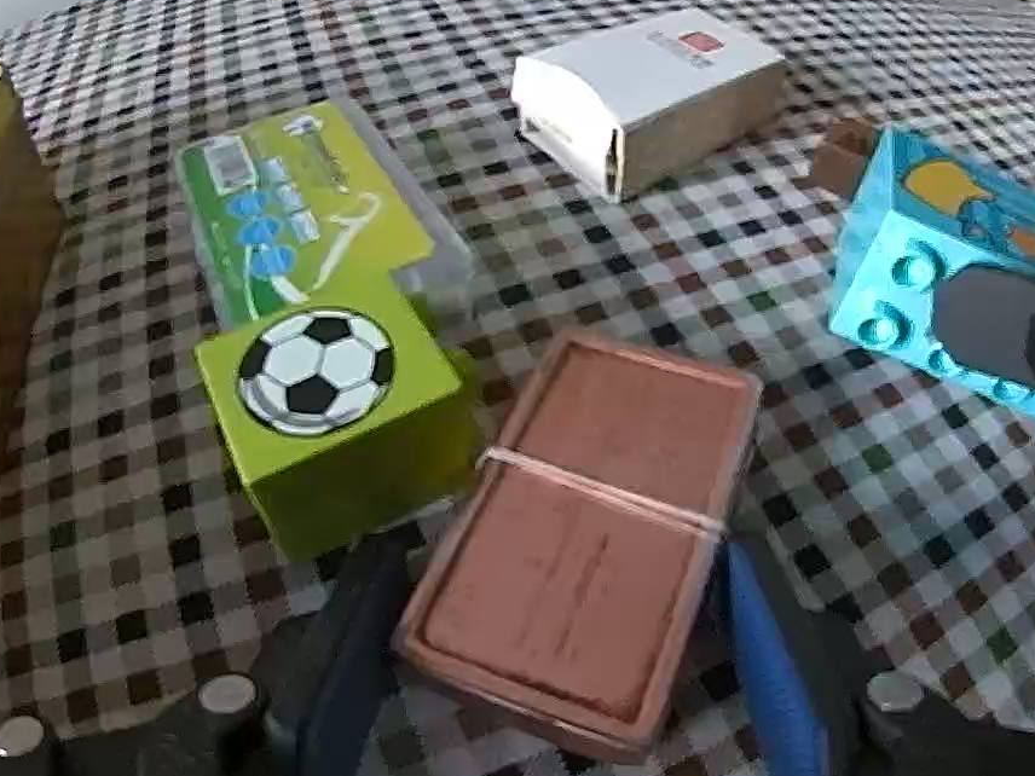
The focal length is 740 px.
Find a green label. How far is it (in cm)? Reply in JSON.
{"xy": [295, 204], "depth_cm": 14.7}
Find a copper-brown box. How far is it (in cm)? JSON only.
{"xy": [551, 608], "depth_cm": 10.4}
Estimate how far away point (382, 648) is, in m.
0.10
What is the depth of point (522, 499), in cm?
11.6
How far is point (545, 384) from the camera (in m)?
0.13
